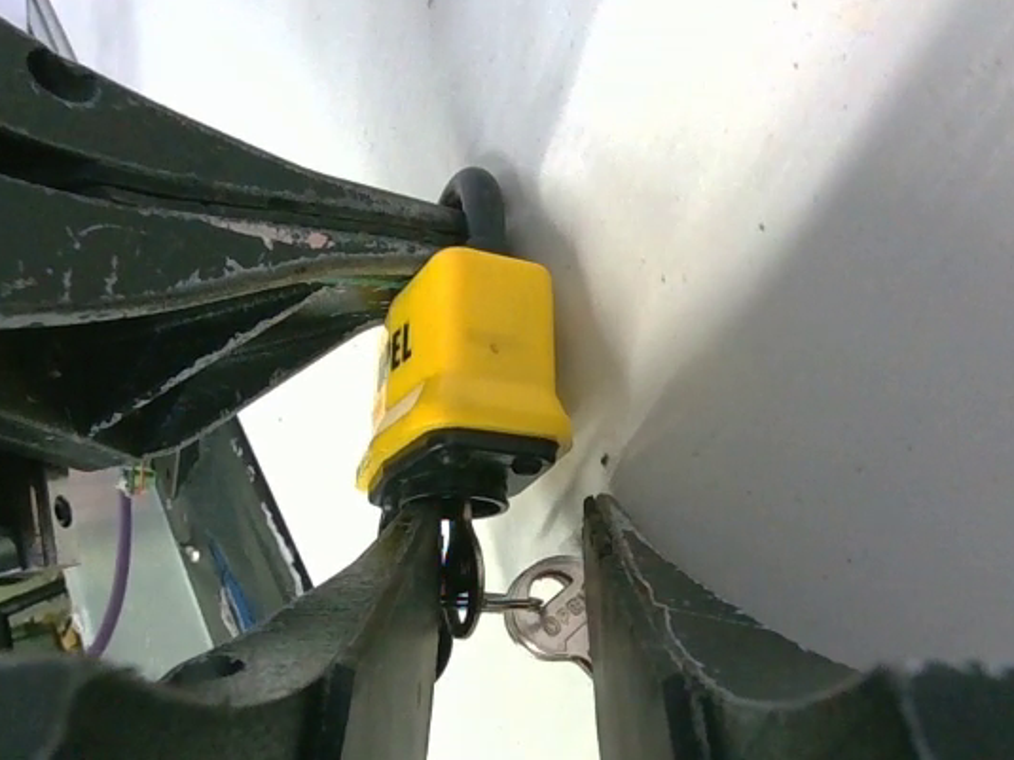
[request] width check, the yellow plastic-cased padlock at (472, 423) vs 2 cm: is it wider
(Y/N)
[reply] Y
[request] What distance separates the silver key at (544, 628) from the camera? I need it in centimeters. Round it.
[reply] 15 cm
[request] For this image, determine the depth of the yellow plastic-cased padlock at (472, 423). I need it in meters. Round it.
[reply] 0.13 m
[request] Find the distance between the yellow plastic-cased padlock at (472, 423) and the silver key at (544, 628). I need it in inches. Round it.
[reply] 2 in
